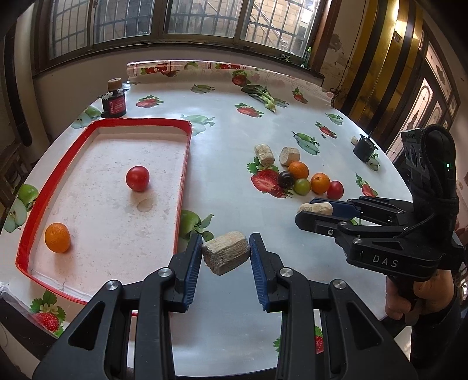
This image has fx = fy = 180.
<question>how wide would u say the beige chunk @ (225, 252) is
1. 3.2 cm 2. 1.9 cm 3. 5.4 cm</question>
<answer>1</answer>
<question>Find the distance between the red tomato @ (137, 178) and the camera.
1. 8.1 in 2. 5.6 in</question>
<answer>1</answer>
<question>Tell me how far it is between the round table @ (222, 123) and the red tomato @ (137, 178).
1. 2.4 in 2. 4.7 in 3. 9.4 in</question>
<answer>3</answer>
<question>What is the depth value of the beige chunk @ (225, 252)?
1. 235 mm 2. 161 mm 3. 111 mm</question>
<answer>3</answer>
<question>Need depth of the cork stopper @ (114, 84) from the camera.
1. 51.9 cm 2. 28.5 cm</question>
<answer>2</answer>
